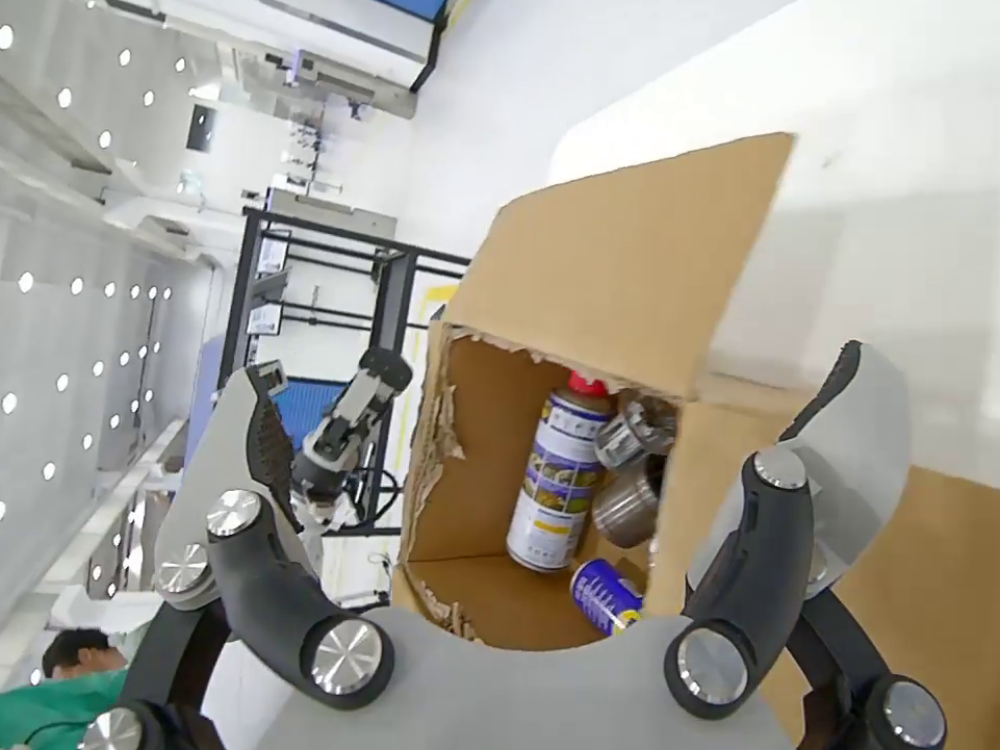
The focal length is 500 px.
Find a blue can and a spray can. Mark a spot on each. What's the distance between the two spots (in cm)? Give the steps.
Blue can: at (600, 590), depth: about 36.3 cm
Spray can: at (563, 472), depth: about 40.9 cm
Difference in the image plane: about 7.8 cm
Depth difference = 40.9 - 36.3 = 4.6 cm
Total distance = sqrt(difference in the image plane^2 + depth difference^2) = sqrt(7.8^2 + 4.6^2) = 9.1 cm
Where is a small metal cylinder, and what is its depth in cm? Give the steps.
Pixel: (629, 502)
Opposite edges: (619, 546), (631, 465)
Size in pixels = sqrt((631 - 619)^2 + (546 - 465)^2) = 82 px
Actual size: about 6.2 cm
Depth = focal length * actual size / size in pixels = 500 * 6.2 / 82 = 37.8 cm
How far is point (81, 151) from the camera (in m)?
4.36
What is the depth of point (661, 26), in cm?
166.5
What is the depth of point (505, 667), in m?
0.06
